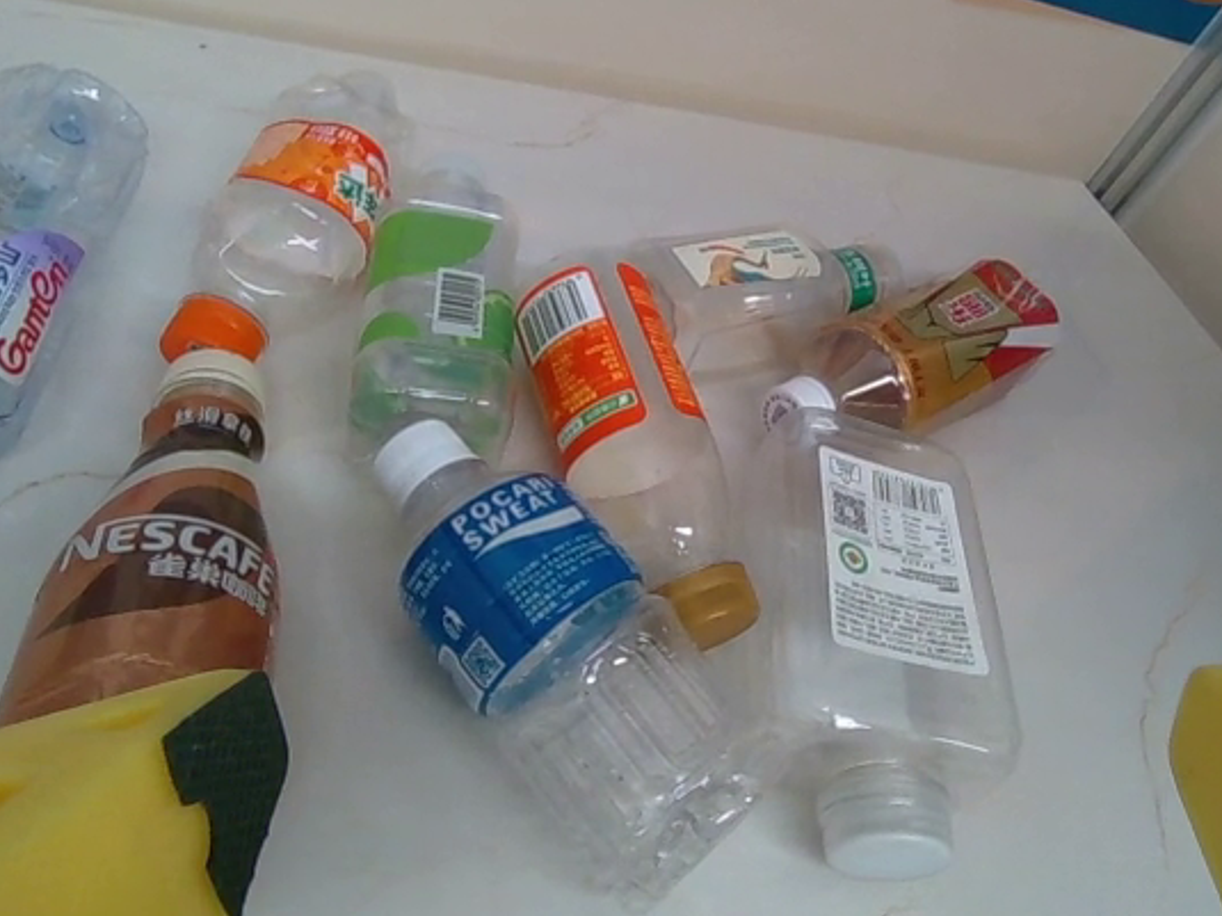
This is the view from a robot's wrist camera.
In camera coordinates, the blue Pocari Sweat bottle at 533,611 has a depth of 25.0 centimeters.
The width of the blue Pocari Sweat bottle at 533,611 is 5.9 centimeters.
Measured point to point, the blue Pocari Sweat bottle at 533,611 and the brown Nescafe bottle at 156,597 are 9.2 centimeters apart.
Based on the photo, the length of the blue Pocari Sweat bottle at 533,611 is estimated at 15.8 centimeters.
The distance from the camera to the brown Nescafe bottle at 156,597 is 21.5 centimeters.
